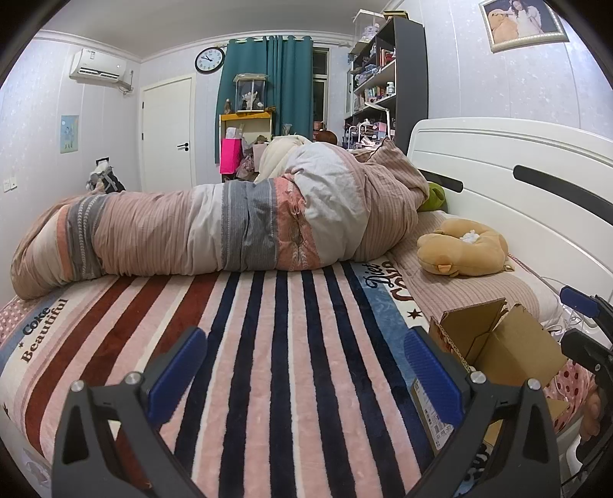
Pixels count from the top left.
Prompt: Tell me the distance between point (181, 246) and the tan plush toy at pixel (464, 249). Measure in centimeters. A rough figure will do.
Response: 74 centimeters

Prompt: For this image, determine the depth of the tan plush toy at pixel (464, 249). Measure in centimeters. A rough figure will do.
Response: 50 centimeters

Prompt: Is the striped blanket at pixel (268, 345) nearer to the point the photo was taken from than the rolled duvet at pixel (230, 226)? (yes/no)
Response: Yes

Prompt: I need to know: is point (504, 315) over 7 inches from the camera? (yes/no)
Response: Yes

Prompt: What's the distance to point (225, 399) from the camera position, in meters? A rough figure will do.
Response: 0.31 meters

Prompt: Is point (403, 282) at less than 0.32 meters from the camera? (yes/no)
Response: No

